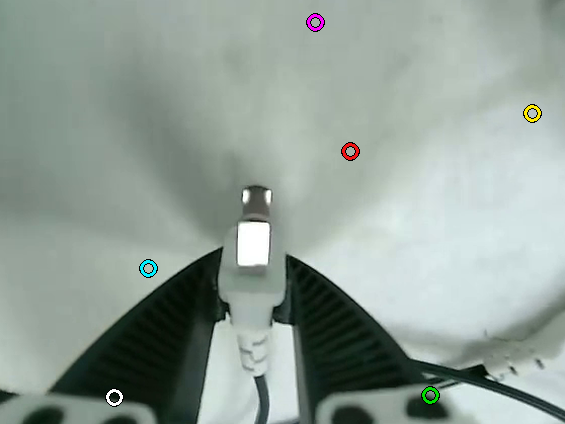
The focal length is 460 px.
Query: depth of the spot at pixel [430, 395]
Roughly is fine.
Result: 3in
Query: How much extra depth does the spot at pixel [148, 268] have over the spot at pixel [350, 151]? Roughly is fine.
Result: 1in
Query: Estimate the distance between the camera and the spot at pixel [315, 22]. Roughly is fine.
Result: 4in
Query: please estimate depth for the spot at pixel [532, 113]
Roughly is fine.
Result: 4in
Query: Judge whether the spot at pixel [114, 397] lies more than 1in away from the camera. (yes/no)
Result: Yes
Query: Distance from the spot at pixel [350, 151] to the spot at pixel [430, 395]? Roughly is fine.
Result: 2in
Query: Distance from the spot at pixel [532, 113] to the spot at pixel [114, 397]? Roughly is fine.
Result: 4in
